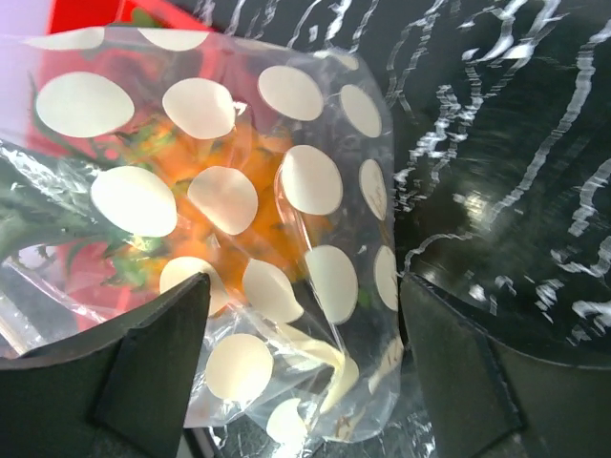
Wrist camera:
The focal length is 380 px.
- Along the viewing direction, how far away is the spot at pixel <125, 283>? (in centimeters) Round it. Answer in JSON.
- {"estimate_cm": 14}
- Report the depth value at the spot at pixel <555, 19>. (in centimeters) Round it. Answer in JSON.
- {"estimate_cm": 17}
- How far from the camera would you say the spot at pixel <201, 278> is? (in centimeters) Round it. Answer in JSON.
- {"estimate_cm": 13}
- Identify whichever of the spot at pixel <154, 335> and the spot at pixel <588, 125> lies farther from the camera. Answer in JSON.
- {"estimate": "spot at pixel <588, 125>"}
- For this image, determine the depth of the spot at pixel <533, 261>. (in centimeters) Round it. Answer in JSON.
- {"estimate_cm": 17}
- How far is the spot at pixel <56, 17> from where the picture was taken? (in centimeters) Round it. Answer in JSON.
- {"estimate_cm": 48}
